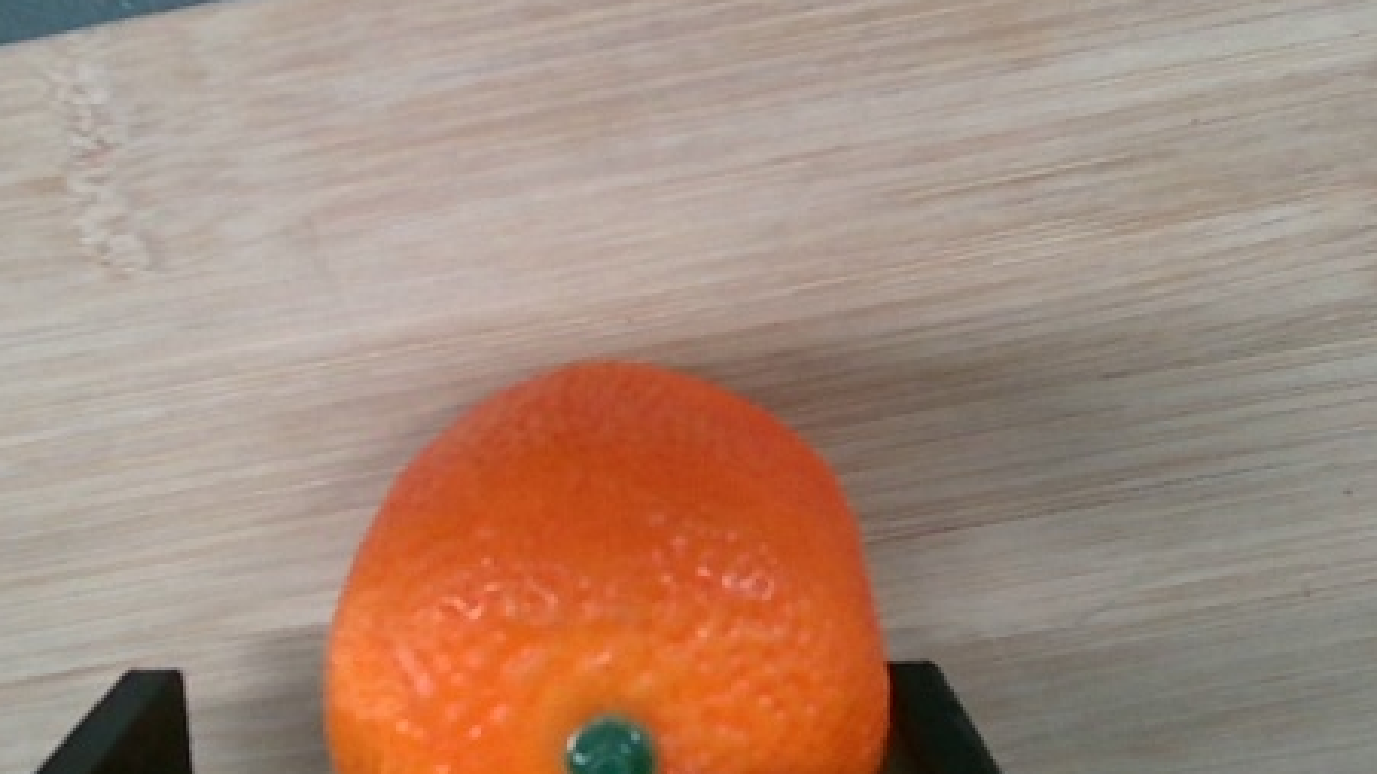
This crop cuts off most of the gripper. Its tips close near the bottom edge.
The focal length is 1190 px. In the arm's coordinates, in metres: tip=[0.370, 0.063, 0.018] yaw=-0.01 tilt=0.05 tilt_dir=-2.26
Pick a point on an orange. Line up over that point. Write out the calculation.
Orange: at (607, 665)
Going straight down, the gripper lands at: (538, 742)
Gap right in the image ≈ 0.012 m
Gap up in the image ≈ 0.034 m
Image right, in the arm's axes = (cos(yaw), sin(yaw)) = (cos(-0.01), sin(-0.01)) = (1.000, -0.010)
Image up, in the arm's axes = (-sin(yaw), cos(yaw)) = (0.010, 1.000)
Move = gap right × image right + gap up × image up = 0.012 × (1.000, -0.010) + 0.034 × (0.010, 1.000) = (0.012, 0.034) m
Target = tip + move = (0.370, 0.063) + (0.012, 0.034) = (0.382, 0.097) m
Length of the move = √(0.012² + 0.034²) = 0.036 m
Already lined up (within 0.02 m)? 0.036 ≥ 0.02, so no
